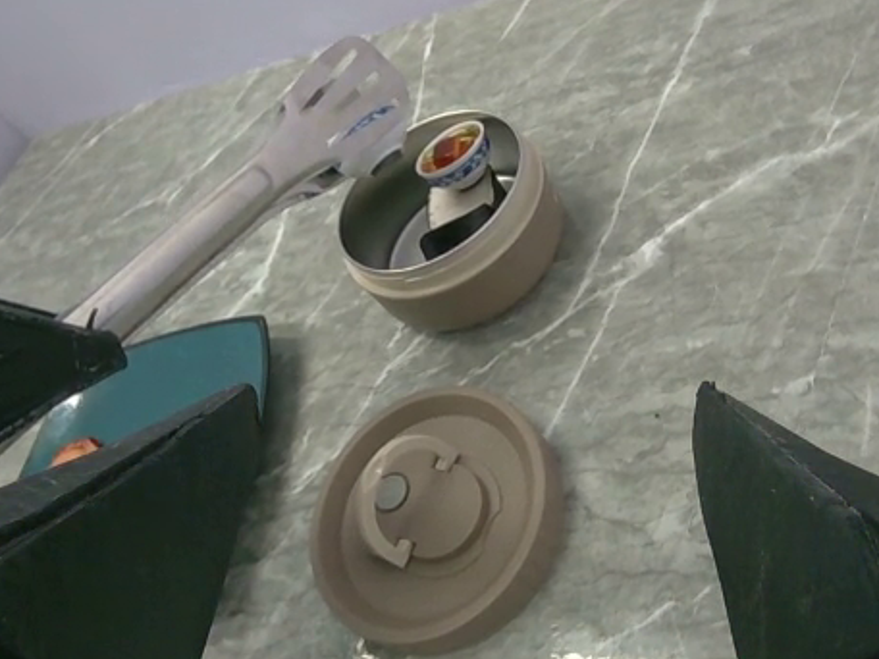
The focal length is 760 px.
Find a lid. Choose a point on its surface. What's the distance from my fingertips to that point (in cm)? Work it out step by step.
Where the fingertips would meet: pixel (471, 406), depth ≈ 14.9 cm
Lid: pixel (438, 517), depth ≈ 32.1 cm
Forward = object depth - fingertip depth = 32.1 - 14.9 = 17.2 cm
Right of the fingertips ≈ -2.0 cm
Down from the fingertips ≈ 6.9 cm
Distance = sqrt(forward^2 + right^2 + down^2) = sqrt(17.2^2 + (-2.0)^2 + 6.9^2) = 18.6 cm
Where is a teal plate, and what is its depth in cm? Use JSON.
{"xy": [178, 369], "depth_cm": 45.4}
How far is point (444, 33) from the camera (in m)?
0.58
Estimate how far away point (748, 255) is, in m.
0.35
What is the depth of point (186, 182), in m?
0.63
